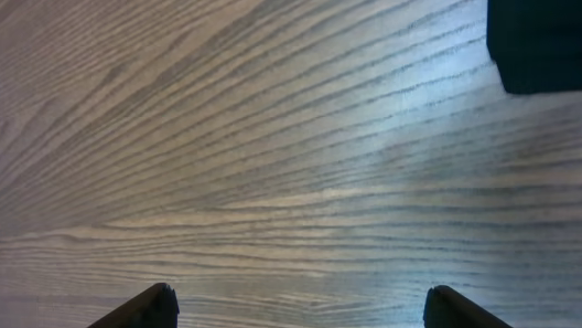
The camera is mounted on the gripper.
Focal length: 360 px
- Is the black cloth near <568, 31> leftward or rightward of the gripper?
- right
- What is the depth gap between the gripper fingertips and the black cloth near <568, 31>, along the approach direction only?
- about 8.6 centimetres
